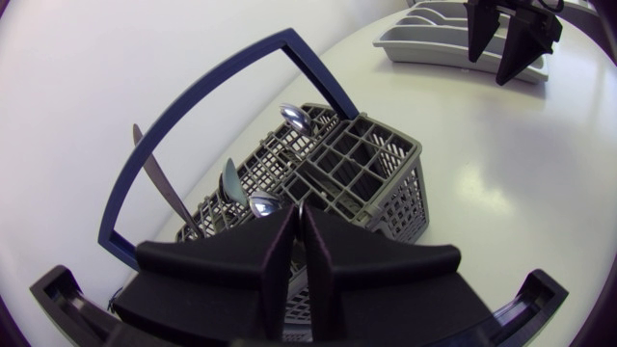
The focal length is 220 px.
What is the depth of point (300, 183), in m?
0.158
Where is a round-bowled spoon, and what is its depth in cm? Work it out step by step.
Pixel: (294, 119)
Endpoints: (281, 105), (312, 131)
Apparent span = √((312 − 281)² + (131 − 105)²) = 40 px
Physical span ≈ 3.5 cm
Distance from the camera = focal length × physical span ÷ apparent span = 220 × 3.5 ÷ 40 = 19.2 cm
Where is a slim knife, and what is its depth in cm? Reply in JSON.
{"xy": [159, 183], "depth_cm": 15.5}
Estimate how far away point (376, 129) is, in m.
0.149
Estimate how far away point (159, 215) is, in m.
0.534
